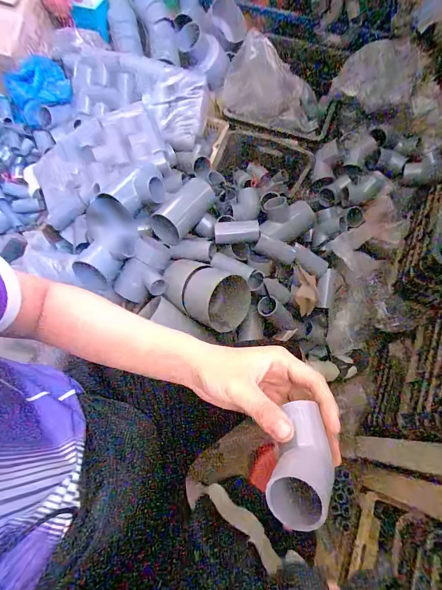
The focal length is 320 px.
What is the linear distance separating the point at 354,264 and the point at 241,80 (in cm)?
76.2

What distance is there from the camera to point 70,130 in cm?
115.3

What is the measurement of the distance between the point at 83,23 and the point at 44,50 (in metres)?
0.193

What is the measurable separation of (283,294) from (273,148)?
622mm

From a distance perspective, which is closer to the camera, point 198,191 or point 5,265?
point 5,265

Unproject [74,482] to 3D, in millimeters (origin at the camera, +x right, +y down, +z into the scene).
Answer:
(-178, 228, 378)

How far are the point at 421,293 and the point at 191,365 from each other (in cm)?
74.5

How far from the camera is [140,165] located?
3.188 ft

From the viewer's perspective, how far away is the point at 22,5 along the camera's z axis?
3.603 feet

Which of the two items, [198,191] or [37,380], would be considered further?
[198,191]

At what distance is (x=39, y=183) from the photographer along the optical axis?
1120 millimetres

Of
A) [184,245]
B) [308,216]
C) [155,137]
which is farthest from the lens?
[155,137]

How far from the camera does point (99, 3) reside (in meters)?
1.182

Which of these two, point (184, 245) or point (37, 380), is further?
point (184, 245)

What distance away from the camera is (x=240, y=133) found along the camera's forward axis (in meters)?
1.182

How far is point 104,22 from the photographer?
4.039 feet

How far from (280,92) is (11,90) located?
96.0cm

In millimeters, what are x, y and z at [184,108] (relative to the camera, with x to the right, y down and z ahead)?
(-118, -616, 1099)

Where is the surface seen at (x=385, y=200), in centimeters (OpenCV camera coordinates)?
(55.4, -31.1, 106.7)

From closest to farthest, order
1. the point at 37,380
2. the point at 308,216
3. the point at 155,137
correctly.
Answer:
the point at 37,380 < the point at 308,216 < the point at 155,137

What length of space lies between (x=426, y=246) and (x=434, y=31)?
0.810 metres

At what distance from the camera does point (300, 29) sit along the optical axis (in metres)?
1.174

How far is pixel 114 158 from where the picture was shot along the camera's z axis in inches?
40.42
